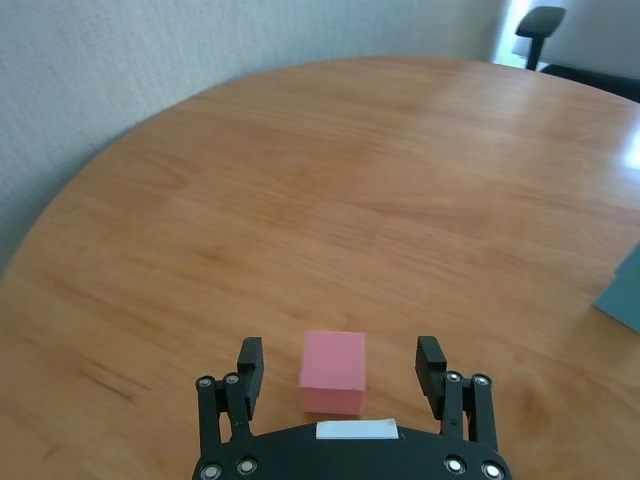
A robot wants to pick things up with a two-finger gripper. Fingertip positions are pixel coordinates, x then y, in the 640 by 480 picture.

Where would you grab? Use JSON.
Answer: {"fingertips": [[284, 377], [384, 382]]}

